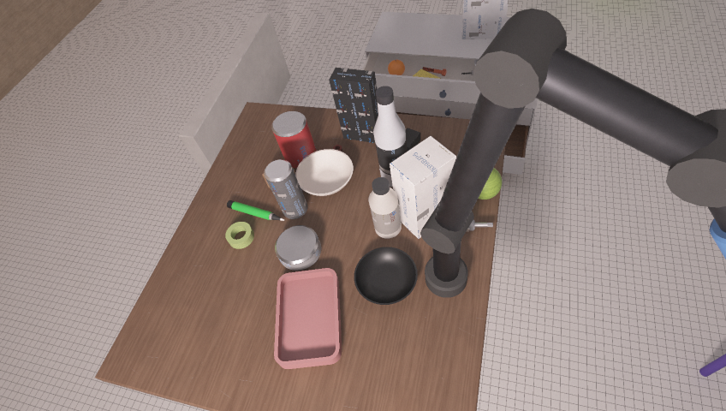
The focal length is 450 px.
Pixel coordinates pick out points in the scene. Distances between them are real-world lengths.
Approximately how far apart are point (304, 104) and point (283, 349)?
76.66 inches

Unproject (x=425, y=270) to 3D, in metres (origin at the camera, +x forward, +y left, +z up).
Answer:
(0.793, -0.109, -0.113)

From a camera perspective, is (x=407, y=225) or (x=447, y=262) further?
(x=407, y=225)

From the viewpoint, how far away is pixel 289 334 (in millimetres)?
790

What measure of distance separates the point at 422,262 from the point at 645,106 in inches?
20.60

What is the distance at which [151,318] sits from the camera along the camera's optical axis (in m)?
0.849

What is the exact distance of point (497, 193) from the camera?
87.1 centimetres

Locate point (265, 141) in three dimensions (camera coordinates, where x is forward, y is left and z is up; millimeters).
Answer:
(1076, 231, 152)

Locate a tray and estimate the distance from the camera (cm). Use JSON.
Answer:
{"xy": [307, 319], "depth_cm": 80.1}

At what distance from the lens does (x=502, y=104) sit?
392mm

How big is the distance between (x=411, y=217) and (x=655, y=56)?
2248 mm

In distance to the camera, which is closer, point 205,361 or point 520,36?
point 520,36

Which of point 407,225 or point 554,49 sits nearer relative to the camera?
point 554,49

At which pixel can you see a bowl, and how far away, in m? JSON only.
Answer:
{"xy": [324, 172], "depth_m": 0.990}

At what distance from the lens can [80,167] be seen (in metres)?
2.492

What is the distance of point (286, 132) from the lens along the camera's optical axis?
36.47 inches

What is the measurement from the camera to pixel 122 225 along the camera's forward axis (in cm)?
221.0

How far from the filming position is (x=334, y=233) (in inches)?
35.47

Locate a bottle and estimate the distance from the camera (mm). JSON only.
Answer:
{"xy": [384, 209], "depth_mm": 797}

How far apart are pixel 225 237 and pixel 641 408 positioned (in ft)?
4.680
